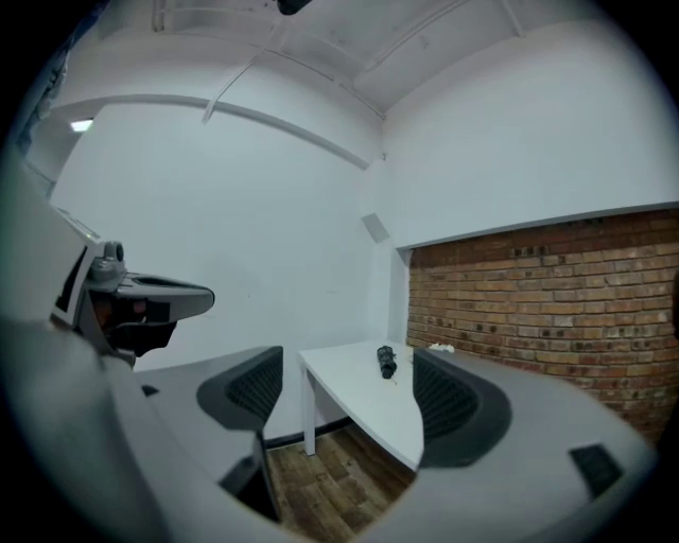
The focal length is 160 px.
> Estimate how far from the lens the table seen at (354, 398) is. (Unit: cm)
41.7
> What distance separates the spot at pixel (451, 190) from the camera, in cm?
81.6
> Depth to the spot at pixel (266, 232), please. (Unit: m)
0.810
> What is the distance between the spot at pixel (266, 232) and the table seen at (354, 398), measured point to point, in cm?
85.4
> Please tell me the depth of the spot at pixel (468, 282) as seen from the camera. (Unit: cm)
83.2
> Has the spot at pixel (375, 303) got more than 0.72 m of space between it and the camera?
yes
